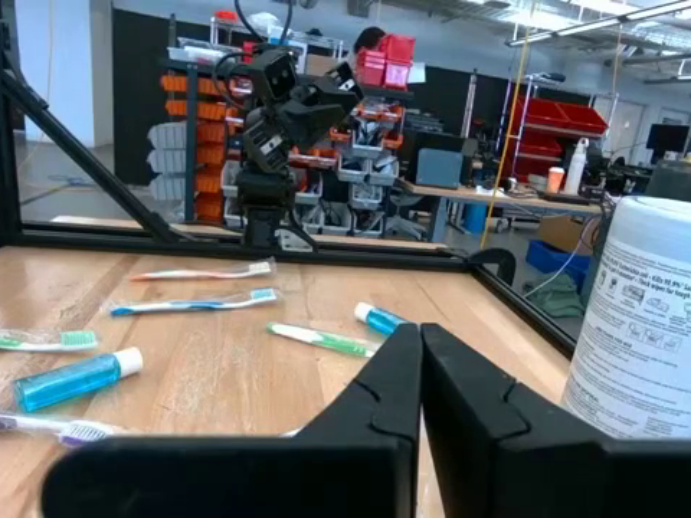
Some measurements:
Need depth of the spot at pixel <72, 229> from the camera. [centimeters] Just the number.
73.5
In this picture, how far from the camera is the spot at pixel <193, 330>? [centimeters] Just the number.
51.0
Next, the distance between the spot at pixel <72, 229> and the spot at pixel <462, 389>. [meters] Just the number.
0.795
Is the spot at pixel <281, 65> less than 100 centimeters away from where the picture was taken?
Yes.
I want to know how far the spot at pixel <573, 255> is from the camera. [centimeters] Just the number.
319.5
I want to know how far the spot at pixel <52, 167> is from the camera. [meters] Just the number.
3.972
